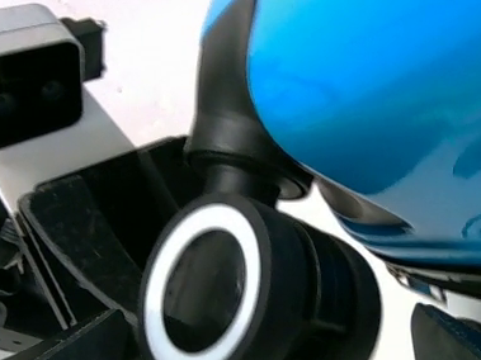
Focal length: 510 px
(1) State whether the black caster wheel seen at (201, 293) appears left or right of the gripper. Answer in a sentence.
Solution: It's left for the black caster wheel seen at (201, 293).
